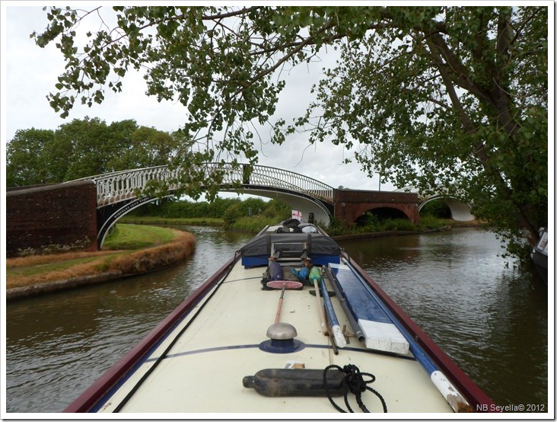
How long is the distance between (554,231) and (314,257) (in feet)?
10.0

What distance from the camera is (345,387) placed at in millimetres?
2025

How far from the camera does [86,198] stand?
40.9 ft

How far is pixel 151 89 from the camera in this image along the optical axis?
4.82 meters

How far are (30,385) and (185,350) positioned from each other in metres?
3.80

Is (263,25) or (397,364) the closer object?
(397,364)

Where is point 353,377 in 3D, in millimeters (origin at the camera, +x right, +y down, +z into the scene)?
(414, 917, 2035)

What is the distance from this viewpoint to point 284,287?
4344 mm

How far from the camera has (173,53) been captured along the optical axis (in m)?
4.46

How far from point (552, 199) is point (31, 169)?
32.4 meters

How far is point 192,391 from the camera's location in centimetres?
223

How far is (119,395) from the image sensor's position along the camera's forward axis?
7.29ft

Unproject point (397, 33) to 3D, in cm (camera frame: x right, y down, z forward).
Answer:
(176, -263, 546)

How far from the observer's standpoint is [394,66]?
727 cm

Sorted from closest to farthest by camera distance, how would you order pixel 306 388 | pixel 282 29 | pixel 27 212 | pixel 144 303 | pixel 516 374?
1. pixel 306 388
2. pixel 282 29
3. pixel 516 374
4. pixel 144 303
5. pixel 27 212

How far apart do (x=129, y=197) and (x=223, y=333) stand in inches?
464

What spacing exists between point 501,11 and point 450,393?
4.39 m

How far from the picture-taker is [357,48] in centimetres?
772

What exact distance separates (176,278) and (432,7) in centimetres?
999

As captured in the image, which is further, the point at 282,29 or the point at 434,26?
the point at 434,26

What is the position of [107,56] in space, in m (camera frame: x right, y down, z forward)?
(-1.96, -1.76, 4.22)

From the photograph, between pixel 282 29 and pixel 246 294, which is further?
pixel 246 294

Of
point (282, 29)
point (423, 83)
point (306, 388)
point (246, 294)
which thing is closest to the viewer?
point (306, 388)
